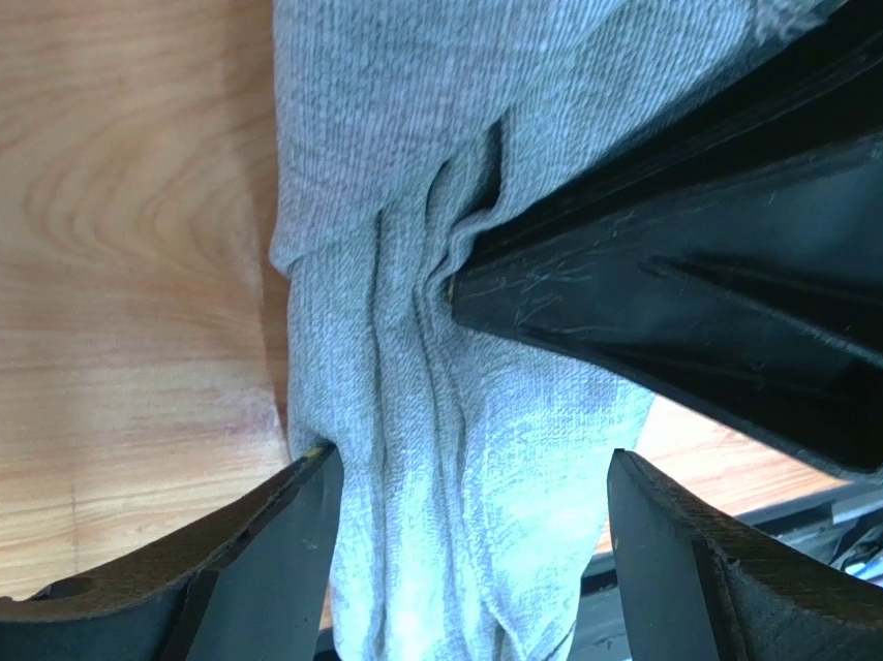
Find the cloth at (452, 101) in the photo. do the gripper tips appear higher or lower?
Lower.
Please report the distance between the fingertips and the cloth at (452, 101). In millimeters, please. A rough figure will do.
About 79 mm.
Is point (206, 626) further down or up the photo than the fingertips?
Down.
